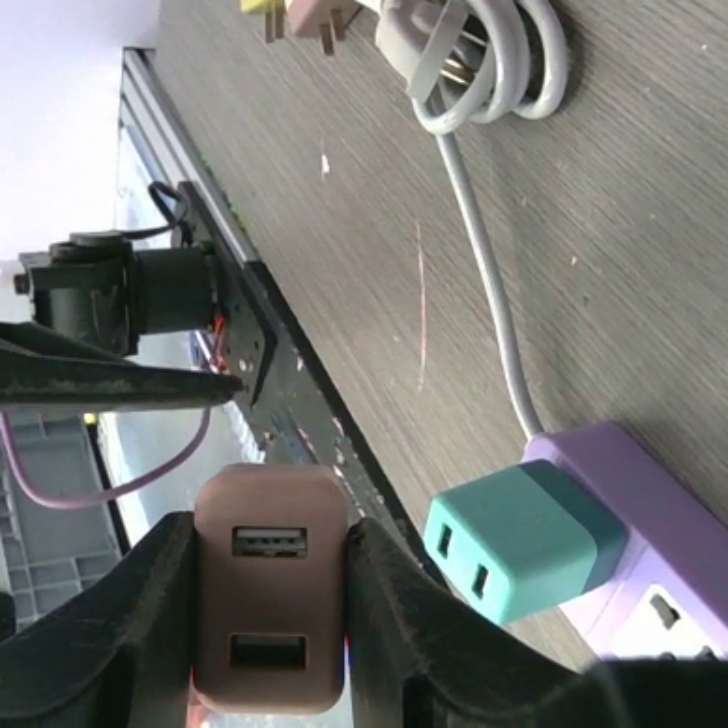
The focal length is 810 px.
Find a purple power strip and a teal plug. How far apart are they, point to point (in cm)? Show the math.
Purple power strip: at (689, 579), depth ≈ 22.7 cm
Teal plug: at (524, 538), depth ≈ 23.3 cm
Difference across the image ≈ 4.6 cm
Depth difference = 23.3 − 22.7 = 0.6 cm
Straight-line distance = √(difference across the image² + depth difference²) = √(4.6² + 0.6²) = 4.6 cm
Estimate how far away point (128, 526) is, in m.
1.094
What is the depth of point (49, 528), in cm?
122.3
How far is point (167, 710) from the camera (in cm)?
10.4
